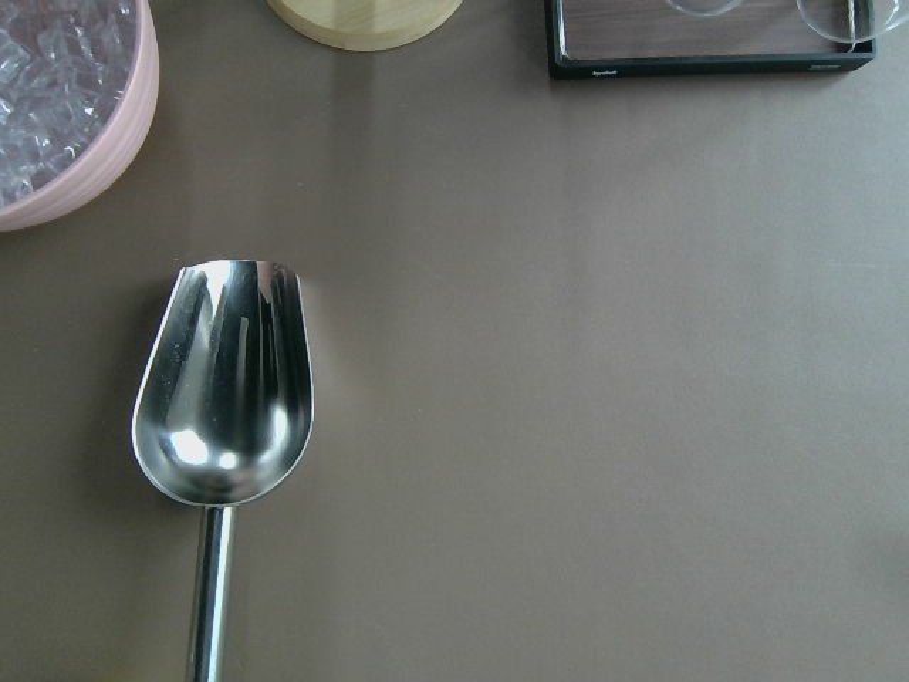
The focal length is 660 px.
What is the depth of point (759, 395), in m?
0.418
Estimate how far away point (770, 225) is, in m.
0.429
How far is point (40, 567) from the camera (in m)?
0.386
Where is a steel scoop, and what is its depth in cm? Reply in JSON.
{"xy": [222, 405], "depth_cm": 38.0}
